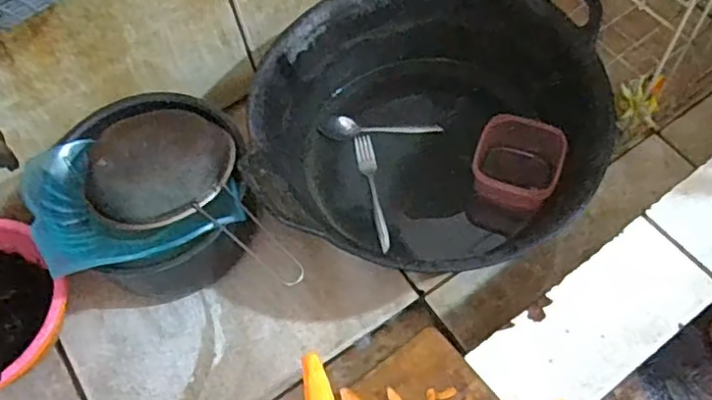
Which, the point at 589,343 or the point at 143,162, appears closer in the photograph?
the point at 589,343

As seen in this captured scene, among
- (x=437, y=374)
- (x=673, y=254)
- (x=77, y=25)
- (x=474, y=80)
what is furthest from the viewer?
(x=474, y=80)

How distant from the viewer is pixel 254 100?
0.722m

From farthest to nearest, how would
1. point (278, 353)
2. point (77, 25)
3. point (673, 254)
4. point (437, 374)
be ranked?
1. point (278, 353)
2. point (77, 25)
3. point (673, 254)
4. point (437, 374)

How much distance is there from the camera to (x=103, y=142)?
2.222ft

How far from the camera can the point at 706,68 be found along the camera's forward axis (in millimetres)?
825

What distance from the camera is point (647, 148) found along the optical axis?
85.1 centimetres

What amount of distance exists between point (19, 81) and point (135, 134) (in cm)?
14.5

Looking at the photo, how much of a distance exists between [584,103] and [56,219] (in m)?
0.624

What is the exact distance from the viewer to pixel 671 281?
0.602m

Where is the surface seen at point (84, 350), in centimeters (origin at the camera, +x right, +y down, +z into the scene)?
(-33.1, 18.4, 76.1)

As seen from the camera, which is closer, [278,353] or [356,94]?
[278,353]

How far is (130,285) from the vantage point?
2.384ft

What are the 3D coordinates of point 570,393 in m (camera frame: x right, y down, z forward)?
(0.194, 0.175, 0.559)

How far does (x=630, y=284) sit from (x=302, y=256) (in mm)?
390

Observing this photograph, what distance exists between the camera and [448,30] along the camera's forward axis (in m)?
0.826

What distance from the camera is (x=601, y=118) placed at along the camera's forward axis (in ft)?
2.419

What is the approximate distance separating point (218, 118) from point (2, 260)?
1.096 ft

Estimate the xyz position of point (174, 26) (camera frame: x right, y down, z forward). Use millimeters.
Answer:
(-219, -209, 753)

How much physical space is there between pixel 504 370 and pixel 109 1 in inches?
22.17

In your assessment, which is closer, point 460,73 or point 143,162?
point 143,162

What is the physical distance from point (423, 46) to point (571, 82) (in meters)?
0.200

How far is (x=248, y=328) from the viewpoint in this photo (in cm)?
76.4
